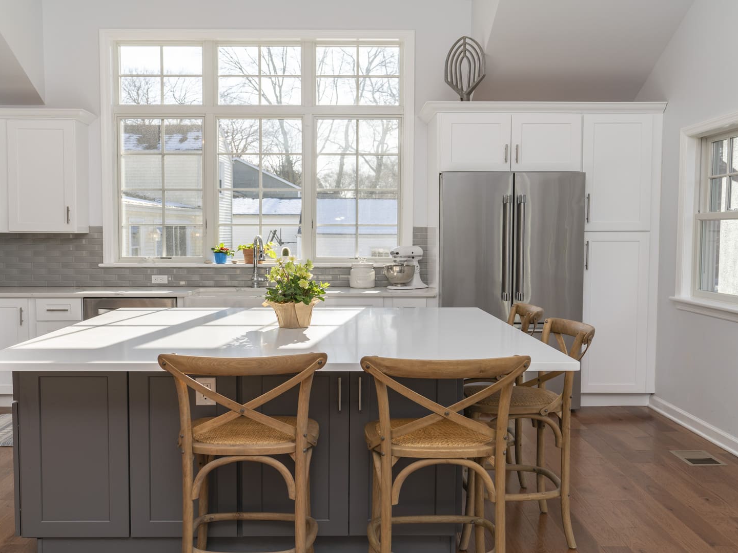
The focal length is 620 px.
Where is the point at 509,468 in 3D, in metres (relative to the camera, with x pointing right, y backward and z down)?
(0.60, -2.69, 0.83)

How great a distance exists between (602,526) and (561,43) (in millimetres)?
3542

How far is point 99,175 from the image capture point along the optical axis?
5242 millimetres

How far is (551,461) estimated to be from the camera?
365 cm

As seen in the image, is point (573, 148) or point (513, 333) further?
point (573, 148)

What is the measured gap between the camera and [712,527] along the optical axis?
288 centimetres

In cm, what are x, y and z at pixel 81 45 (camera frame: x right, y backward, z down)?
(-243, -519, -195)

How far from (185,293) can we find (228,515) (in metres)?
2.70

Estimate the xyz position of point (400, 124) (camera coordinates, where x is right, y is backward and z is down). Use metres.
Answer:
(0.27, -5.41, -1.32)

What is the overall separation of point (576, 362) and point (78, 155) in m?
4.32

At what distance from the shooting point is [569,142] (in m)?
4.73

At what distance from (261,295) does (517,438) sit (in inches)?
93.6

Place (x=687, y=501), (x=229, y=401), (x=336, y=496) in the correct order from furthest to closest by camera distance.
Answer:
(x=687, y=501)
(x=336, y=496)
(x=229, y=401)

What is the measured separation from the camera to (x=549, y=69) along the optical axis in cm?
507

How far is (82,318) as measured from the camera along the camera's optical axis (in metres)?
4.71

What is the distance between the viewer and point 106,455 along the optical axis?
7.90 feet

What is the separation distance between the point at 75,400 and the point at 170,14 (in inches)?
154

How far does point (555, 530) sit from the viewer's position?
284 cm

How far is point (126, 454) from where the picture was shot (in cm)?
242

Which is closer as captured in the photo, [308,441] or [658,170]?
[308,441]

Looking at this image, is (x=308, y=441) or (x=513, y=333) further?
(x=513, y=333)

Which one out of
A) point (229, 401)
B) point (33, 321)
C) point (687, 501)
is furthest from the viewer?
point (33, 321)

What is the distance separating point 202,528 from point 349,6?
172 inches
